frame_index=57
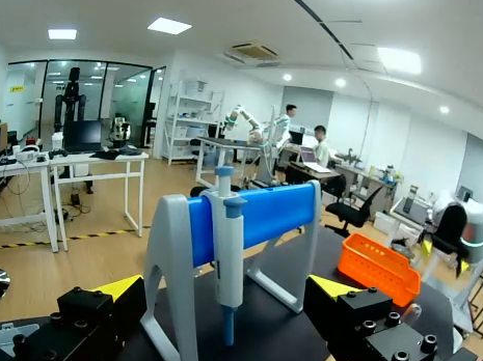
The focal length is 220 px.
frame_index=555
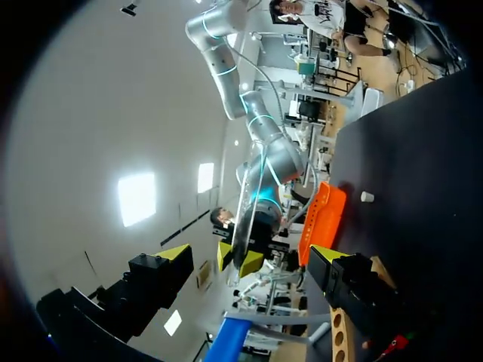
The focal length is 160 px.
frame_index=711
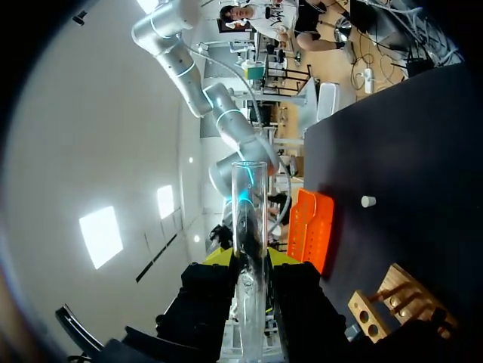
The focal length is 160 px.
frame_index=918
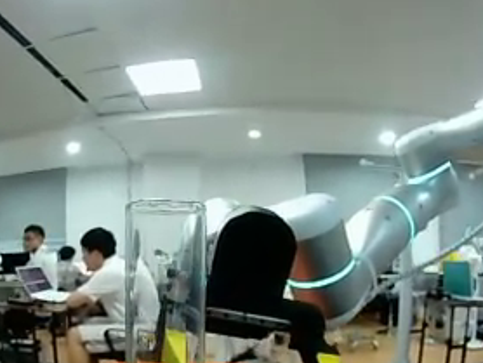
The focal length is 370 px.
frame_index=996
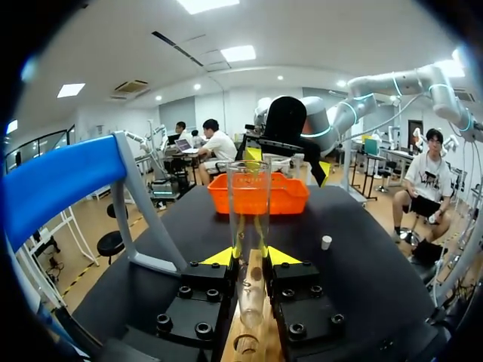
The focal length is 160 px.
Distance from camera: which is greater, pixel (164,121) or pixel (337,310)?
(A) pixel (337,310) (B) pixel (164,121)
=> B
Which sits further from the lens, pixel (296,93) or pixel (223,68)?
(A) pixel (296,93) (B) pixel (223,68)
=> A
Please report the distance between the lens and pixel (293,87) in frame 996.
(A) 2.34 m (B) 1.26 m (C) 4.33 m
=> C
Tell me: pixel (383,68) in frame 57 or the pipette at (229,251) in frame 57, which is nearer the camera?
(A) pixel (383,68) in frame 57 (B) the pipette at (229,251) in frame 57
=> B
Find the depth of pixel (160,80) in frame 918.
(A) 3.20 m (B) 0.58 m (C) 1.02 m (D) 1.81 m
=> A
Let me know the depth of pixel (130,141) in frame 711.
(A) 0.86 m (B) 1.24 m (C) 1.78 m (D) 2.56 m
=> C
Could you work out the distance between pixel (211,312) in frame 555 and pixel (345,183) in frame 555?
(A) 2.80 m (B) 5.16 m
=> B
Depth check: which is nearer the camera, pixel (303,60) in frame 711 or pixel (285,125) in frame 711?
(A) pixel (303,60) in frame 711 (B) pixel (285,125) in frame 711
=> A
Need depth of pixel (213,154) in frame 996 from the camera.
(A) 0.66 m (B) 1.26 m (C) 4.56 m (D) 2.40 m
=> D
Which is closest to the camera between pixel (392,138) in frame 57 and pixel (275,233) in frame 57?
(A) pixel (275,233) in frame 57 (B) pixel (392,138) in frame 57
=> A
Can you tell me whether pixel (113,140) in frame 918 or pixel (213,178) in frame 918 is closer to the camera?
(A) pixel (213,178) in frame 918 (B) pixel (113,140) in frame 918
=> B
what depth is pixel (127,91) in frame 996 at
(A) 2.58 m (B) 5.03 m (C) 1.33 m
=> A
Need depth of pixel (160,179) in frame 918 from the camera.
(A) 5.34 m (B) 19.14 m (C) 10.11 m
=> A
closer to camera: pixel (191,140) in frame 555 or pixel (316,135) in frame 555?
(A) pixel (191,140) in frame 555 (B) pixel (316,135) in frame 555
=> B
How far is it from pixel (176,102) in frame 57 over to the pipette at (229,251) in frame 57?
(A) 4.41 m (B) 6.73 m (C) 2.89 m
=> A
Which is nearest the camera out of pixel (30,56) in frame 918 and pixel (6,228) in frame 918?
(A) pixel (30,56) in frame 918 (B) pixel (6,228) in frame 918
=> A
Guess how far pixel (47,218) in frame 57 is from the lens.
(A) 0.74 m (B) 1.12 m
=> B
